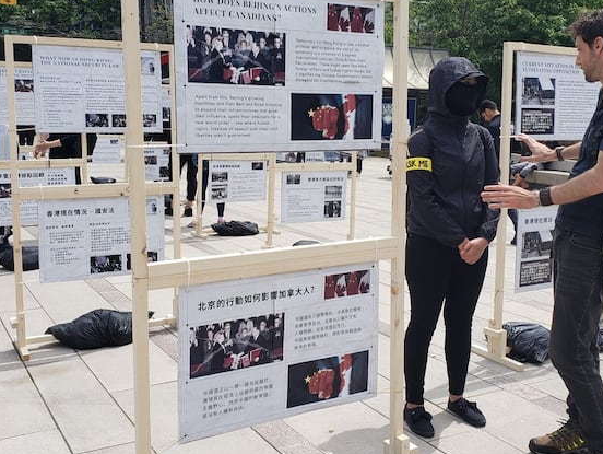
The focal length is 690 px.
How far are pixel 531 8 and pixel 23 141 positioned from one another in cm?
1750

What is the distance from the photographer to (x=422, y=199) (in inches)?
136

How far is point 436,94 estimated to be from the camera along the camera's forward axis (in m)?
3.47

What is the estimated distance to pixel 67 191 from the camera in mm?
4764

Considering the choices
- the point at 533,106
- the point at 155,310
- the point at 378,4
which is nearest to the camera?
the point at 378,4

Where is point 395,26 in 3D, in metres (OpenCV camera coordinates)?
(0.39, -0.83, 2.83)

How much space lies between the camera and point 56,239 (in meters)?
4.86

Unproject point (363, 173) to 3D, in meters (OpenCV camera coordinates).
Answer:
(1.97, -1.70, 21.92)

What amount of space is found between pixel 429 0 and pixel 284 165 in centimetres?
2385

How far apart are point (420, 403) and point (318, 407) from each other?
1057mm

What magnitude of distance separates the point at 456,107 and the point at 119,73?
10.2 feet

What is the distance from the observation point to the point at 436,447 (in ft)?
11.7

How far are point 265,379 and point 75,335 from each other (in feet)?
8.84

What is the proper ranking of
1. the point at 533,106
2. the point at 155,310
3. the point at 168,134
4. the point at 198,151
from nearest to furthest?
the point at 198,151
the point at 533,106
the point at 155,310
the point at 168,134

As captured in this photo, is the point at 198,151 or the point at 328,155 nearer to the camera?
the point at 198,151

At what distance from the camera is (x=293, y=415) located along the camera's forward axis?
9.20 ft

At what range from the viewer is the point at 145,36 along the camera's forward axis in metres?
35.2

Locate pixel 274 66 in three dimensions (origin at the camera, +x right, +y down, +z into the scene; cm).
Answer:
(-10, -61, 260)

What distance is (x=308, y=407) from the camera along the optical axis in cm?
284

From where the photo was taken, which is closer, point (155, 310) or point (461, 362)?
point (461, 362)

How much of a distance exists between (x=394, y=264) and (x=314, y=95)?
789 millimetres

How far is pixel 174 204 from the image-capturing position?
5.17 m
